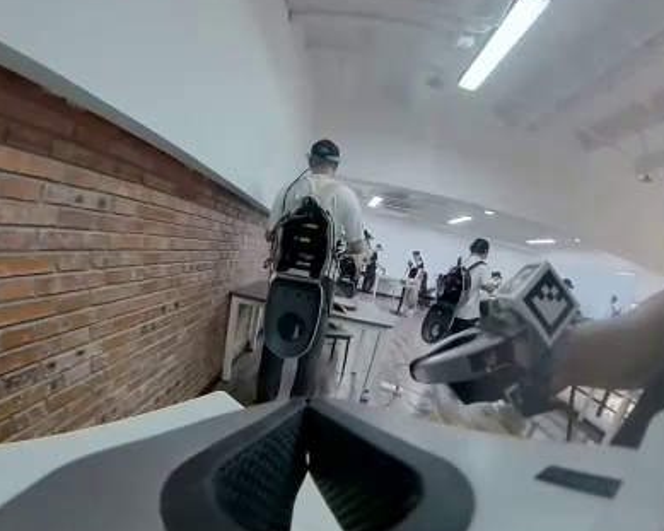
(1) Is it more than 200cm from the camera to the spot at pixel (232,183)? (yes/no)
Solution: No
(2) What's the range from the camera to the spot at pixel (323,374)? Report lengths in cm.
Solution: 243.2cm
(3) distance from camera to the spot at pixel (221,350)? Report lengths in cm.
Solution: 180.9cm
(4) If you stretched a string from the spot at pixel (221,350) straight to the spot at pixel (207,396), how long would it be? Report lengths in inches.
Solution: 54.8in
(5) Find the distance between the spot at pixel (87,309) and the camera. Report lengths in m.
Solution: 0.580m
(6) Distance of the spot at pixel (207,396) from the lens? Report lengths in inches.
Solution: 22.2in
